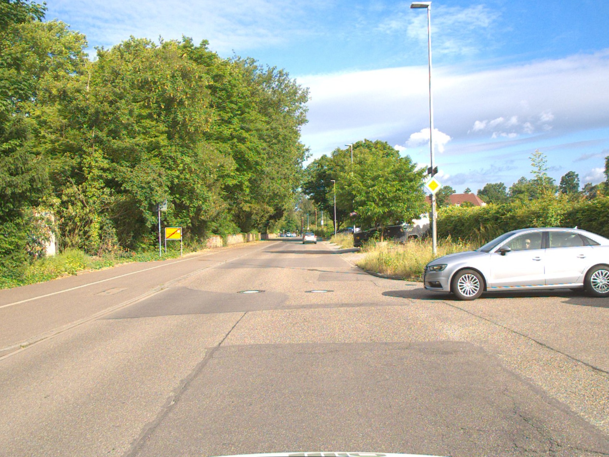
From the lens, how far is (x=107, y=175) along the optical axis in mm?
34093

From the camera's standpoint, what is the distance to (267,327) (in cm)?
928

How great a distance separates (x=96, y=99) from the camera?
38.6 metres

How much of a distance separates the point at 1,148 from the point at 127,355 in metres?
12.1

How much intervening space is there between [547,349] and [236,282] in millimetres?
13484

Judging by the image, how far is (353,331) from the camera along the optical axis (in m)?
8.82

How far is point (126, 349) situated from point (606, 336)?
20.4 ft

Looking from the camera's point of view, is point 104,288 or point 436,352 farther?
point 104,288

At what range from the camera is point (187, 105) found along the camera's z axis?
124 ft

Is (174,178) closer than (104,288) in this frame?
No

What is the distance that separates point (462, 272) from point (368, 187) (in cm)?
2628

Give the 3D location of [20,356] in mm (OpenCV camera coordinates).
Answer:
(-3857, 1658, 8364)

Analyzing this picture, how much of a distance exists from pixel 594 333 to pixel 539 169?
10822 mm

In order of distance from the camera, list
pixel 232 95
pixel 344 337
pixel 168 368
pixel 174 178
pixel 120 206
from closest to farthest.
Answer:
pixel 168 368 < pixel 344 337 < pixel 120 206 < pixel 174 178 < pixel 232 95

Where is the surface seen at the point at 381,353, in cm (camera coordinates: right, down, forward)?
(89, 138, 709)

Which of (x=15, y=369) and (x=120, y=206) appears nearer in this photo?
(x=15, y=369)

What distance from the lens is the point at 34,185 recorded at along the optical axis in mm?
18726

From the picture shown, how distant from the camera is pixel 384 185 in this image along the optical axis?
37588 millimetres

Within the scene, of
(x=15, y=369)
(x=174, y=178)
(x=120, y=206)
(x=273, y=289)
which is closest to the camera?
(x=15, y=369)

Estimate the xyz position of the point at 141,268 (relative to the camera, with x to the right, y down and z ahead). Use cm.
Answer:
(-698, 163, 2628)

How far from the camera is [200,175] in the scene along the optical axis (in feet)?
129

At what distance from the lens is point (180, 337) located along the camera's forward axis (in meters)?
8.80

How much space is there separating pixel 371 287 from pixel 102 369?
1038 centimetres
